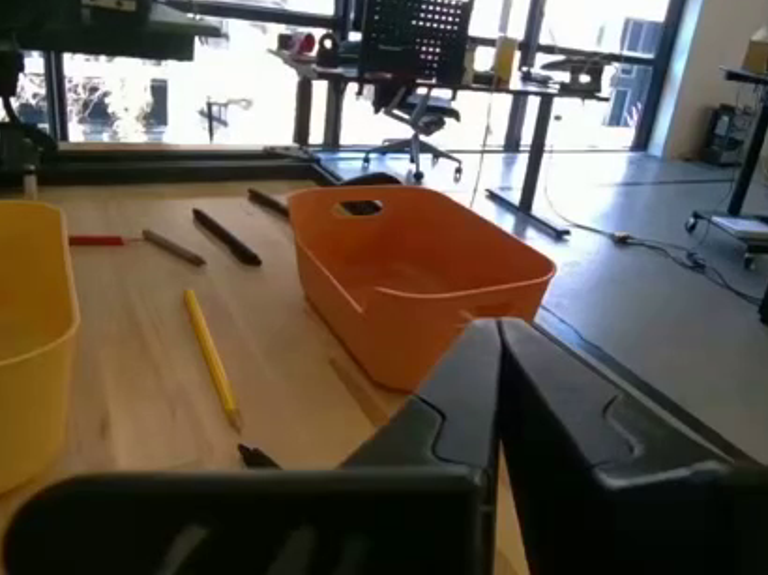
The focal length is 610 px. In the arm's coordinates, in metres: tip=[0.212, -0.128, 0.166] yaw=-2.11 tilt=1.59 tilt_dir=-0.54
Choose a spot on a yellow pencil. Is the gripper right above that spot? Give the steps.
Yellow pencil: at (192, 296)
Going straight down, the gripper lands: below the picture
Offset right in the picture ≈ -0.177 m
Offset up in the picture ≈ 0.323 m
Picture right, in the arm's axes = (cos(yaw), sin(yaw)) = (cos(-2.11), sin(-2.11)) = (-0.513, -0.858)
Picture up, in the arm's axes = (-sin(yaw), cos(yaw)) = (0.858, -0.513)
Move = offset right · picture right + offset up · picture up = -0.177 · (-0.513, -0.858) + 0.323 · (0.858, -0.513) = (0.368, -0.014) m
New position = tip + move = (0.212, -0.128) + (0.368, -0.014) = (0.580, -0.142) m
Length of the move = √(0.368² + (-0.014)²) = 0.368 m
Lined up (within 0.02 m)? 0.368 ≥ 0.02, so no
